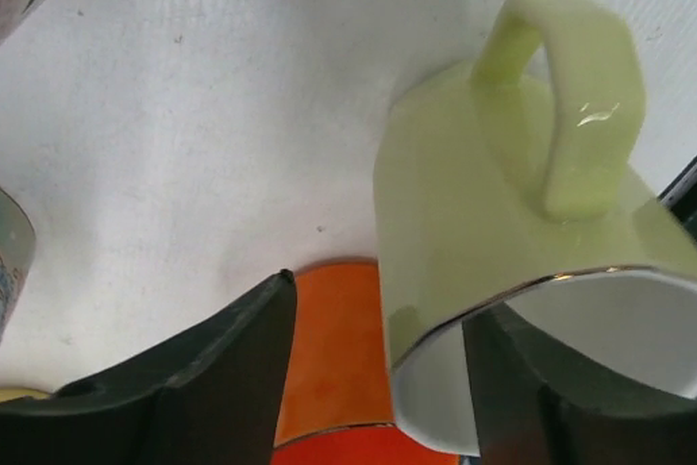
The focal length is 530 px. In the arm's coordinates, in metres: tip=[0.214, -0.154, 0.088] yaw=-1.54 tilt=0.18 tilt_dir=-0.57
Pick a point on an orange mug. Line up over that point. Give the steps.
Orange mug: at (343, 458)
Going straight down, the gripper lands at: (375, 288)
Error right in the image ≈ -0.016 m
Error up in the image ≈ -0.138 m
Image right, in the arm's axes = (cos(yaw), sin(yaw)) = (cos(-1.54), sin(-1.54)) = (0.031, -1.000)
Image up, in the arm's axes = (-sin(yaw), cos(yaw)) = (1.000, 0.031)
Move = error right * image right + error up * image up = -0.016 * (0.031, -1.000) + (-0.138) * (1.000, 0.031) = (-0.138, 0.012) m
Target = tip + move = (0.214, -0.154) + (-0.138, 0.012) = (0.076, -0.142) m
Length of the move = sqrt((-0.138)^2 + 0.012^2) = 0.139 m
Lined up already (within 0.02 m)? 0.139 >= 0.02, so no
